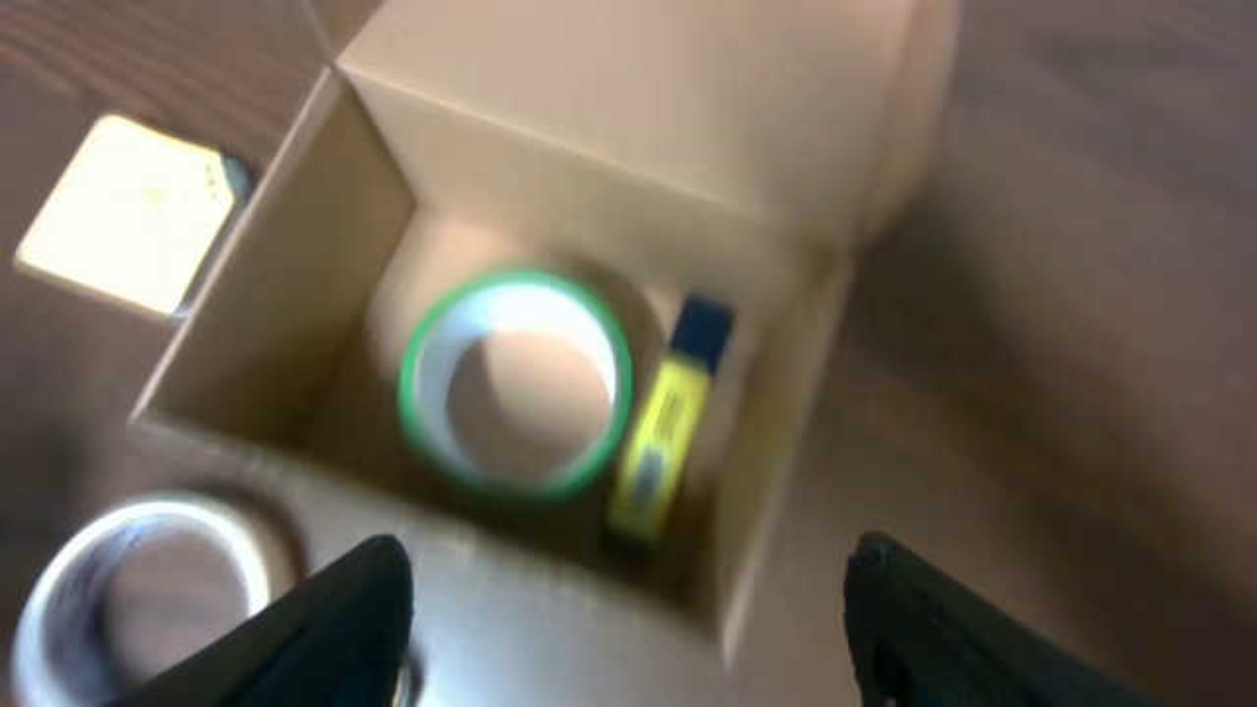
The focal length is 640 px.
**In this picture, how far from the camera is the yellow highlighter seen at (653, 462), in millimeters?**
270 mm.

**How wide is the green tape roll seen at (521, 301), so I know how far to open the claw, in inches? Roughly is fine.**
4 in.

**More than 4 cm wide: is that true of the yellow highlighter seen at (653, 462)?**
Nope.

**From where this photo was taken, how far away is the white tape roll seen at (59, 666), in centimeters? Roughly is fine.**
25 cm.

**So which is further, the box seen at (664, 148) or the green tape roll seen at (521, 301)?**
The green tape roll.

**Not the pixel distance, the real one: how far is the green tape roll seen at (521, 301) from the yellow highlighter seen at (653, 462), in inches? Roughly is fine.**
3 in.

